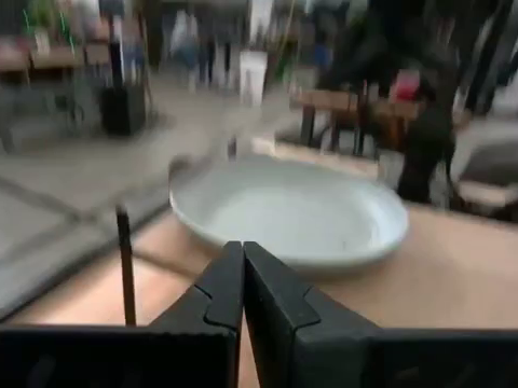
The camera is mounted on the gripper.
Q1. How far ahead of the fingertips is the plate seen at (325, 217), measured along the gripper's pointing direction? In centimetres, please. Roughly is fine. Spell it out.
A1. twenty-one centimetres

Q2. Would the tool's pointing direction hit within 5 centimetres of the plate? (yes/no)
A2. no

